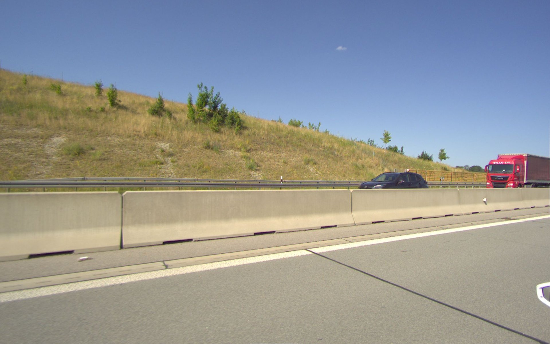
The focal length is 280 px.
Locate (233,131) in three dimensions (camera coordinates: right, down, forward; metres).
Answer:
(-5.34, -4.96, 34.32)

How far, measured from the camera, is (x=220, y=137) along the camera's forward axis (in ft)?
105

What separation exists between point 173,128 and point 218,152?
225 inches

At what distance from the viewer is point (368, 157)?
40.4 meters

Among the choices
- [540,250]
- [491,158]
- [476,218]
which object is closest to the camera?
[540,250]

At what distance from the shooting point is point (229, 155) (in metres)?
29.1

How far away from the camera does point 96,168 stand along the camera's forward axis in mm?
20878

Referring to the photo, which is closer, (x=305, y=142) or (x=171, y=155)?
(x=171, y=155)

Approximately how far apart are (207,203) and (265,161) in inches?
954

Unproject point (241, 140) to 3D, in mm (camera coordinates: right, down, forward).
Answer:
(-4064, -3689, 31857)

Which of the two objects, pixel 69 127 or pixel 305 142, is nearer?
pixel 69 127

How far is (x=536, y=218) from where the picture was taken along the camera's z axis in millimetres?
10276

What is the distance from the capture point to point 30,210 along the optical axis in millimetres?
4670

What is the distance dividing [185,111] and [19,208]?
30.6 m

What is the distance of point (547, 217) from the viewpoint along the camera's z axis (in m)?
10.5

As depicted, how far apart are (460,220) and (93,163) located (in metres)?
23.5

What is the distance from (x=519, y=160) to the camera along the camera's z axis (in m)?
29.6

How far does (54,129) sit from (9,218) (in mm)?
24193

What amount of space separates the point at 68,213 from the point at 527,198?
19.9 m

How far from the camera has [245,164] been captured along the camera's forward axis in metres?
28.3

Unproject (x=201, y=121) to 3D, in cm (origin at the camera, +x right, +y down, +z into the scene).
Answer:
(-909, -611, 3388)

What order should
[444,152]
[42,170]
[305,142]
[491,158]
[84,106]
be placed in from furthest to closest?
1. [444,152]
2. [305,142]
3. [491,158]
4. [84,106]
5. [42,170]

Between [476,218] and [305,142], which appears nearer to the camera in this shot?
[476,218]
